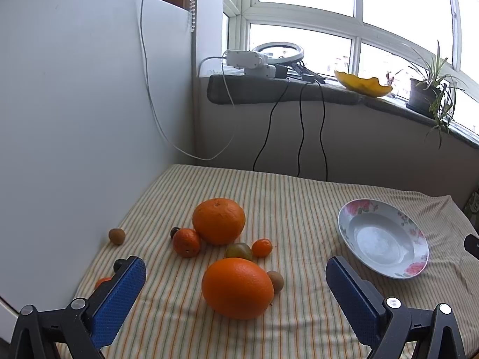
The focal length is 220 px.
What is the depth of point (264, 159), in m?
0.61
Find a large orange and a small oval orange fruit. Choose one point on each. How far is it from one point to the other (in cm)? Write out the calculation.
Large orange: at (237, 288), depth ≈ 18.7 cm
Small oval orange fruit: at (185, 239), depth ≈ 26.8 cm
Offset across the image ≈ 7.3 cm
Depth offset = 26.8 - 18.7 = 8.1 cm
Straight-line distance = sqrt(offset across the image^2 + depth offset^2) = sqrt(7.3^2 + 8.1^2) = 10.9 cm
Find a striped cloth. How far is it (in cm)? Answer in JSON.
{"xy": [179, 356], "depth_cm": 16.7}
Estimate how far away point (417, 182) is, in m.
0.56
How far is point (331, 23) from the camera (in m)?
0.85
